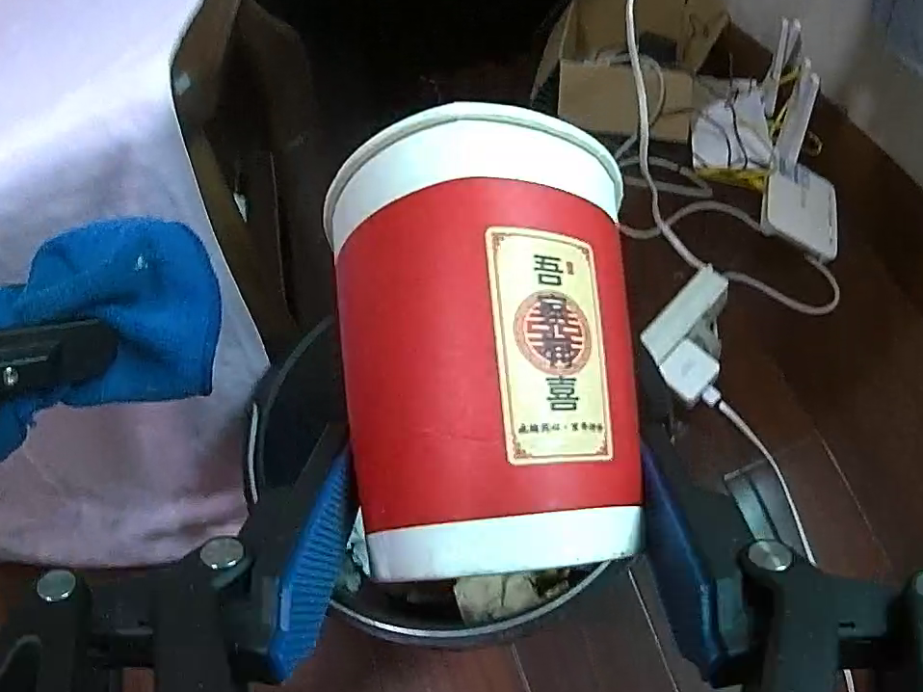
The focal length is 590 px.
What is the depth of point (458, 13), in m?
1.130
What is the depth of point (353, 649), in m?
0.441
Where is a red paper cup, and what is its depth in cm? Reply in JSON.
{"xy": [487, 335], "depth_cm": 9.4}
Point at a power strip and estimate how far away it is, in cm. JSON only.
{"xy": [689, 345], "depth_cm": 55.9}
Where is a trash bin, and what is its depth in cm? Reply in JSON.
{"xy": [284, 422], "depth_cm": 34.7}
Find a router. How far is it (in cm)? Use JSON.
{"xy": [804, 200], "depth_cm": 70.3}
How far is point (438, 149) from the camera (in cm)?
10.6
